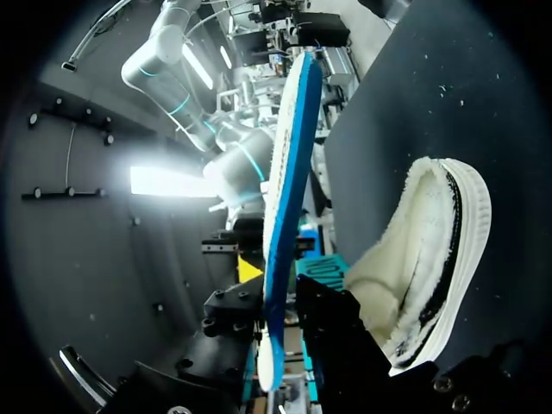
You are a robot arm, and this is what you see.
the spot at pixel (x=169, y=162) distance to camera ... 277.7 centimetres
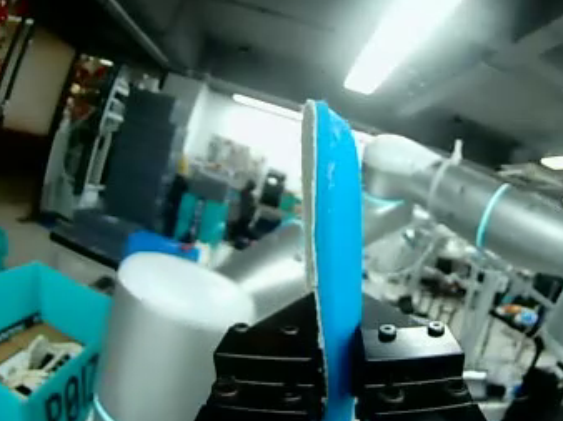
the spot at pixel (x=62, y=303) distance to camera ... 68.0 centimetres
